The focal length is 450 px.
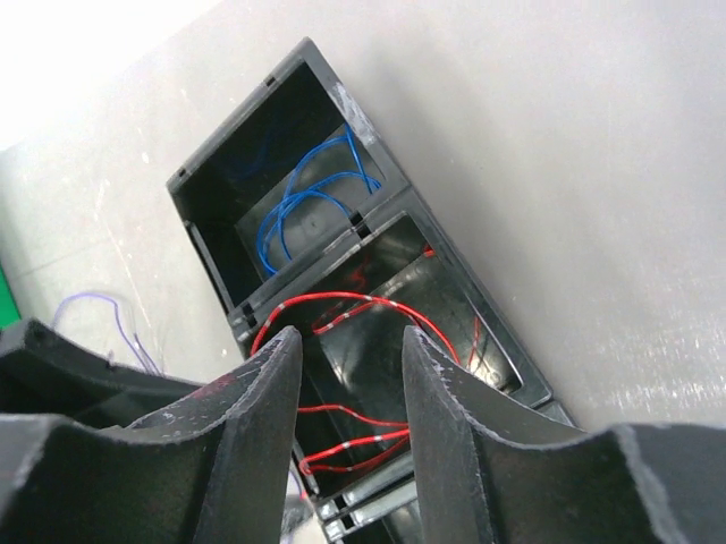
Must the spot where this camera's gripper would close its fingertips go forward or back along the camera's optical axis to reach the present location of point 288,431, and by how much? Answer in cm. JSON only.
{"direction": "back", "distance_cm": 2.6}

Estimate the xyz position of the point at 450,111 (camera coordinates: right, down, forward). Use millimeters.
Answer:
(61, -114, 307)

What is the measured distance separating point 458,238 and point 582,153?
90mm

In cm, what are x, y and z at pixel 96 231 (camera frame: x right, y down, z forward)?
(-28.6, -4.7, 47.4)

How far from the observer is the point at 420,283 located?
0.303m

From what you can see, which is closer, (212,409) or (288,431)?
(212,409)

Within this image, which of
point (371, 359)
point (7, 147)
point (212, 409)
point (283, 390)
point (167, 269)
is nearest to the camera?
point (212, 409)

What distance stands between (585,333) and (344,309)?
6.16 inches

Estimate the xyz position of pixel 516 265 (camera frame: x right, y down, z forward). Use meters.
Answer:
(0.097, -0.006, 0.278)

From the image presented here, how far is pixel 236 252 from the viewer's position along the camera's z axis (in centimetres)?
36.5

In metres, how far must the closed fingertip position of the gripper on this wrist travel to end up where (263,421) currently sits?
0.060

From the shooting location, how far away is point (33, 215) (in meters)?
0.533

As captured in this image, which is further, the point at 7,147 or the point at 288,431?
the point at 7,147

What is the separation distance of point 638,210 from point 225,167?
0.870 ft

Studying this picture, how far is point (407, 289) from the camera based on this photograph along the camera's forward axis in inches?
12.05

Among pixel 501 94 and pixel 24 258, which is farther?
pixel 24 258

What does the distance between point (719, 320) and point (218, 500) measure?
26.7cm

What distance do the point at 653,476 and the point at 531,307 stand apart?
0.254m

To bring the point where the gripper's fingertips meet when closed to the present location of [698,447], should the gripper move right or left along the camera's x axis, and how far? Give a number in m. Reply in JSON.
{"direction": "right", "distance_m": 0.029}

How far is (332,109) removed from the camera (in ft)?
1.043

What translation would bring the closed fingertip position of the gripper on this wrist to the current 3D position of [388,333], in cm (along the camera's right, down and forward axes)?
(2.2, 2.0, 16.1)

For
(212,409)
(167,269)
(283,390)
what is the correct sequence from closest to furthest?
(212,409)
(283,390)
(167,269)

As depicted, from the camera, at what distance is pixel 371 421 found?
1.017ft

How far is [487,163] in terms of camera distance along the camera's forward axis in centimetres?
29.2

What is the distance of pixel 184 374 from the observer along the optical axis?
0.399 m

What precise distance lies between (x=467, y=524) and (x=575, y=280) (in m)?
0.226

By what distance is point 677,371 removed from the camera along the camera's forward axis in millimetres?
236
